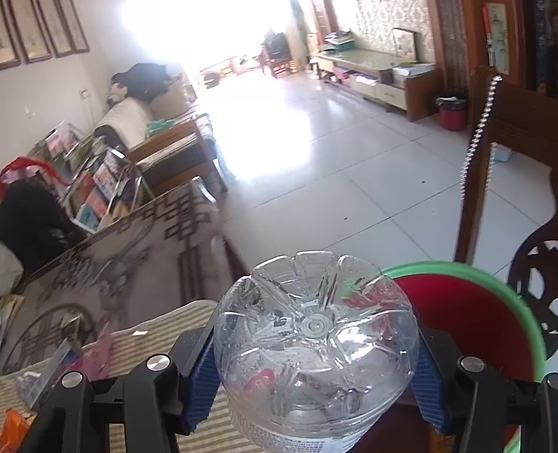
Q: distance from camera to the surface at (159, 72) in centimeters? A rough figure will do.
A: 305
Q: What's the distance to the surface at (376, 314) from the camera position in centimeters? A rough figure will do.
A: 10
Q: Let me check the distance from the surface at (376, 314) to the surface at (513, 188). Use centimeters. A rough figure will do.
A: 178
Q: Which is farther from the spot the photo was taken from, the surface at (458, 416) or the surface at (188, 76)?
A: surface at (188, 76)
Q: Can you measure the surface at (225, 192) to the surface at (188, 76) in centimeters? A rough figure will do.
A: 194
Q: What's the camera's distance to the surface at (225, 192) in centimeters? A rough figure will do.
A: 228
